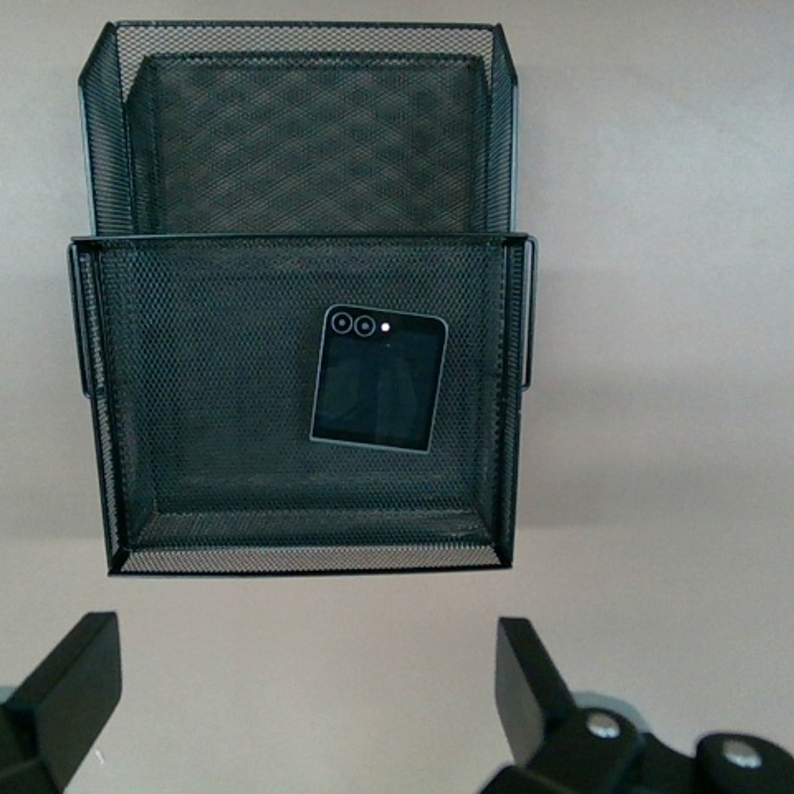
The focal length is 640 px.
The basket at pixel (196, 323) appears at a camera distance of 482 mm.
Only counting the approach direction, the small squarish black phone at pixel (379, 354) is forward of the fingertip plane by 216 mm.
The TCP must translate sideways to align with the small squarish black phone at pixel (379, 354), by 26 mm to the right.
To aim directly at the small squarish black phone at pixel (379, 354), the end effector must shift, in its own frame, up.
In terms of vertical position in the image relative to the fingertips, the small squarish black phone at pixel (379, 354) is further up.
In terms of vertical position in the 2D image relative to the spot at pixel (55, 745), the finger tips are further up.
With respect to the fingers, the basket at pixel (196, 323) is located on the left.
